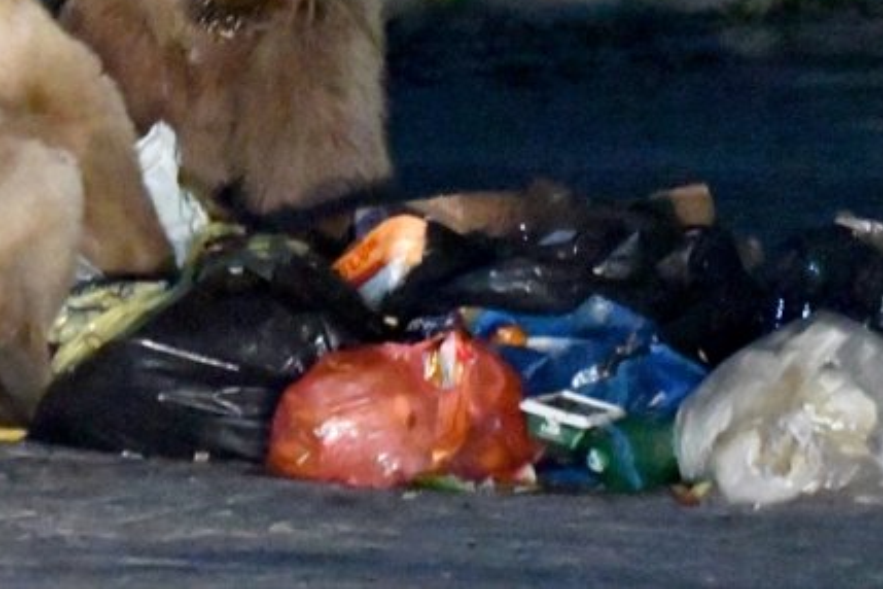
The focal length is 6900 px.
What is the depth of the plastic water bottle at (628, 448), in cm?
942.2
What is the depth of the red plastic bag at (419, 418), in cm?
930.5
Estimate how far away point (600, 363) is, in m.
9.89
